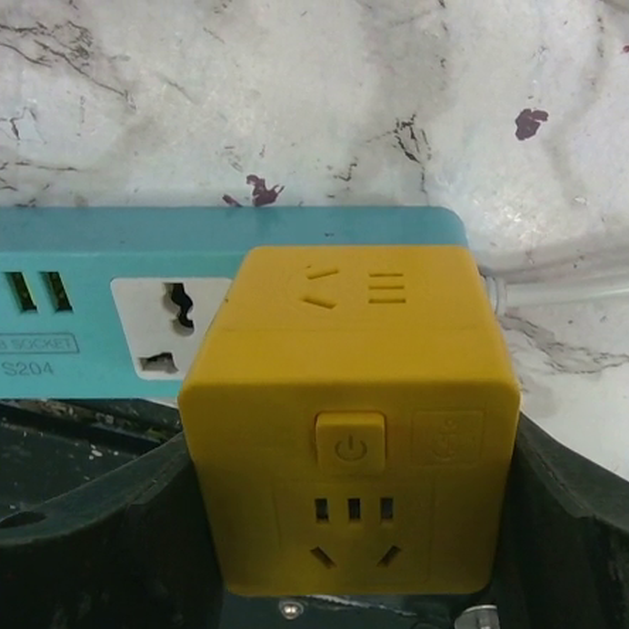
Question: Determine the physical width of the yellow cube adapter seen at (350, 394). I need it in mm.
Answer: Close to 59 millimetres.

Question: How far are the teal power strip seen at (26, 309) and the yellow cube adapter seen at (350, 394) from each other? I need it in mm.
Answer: Straight line: 111 millimetres.

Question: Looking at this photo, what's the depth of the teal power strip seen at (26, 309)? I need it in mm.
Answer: It's about 152 millimetres away.

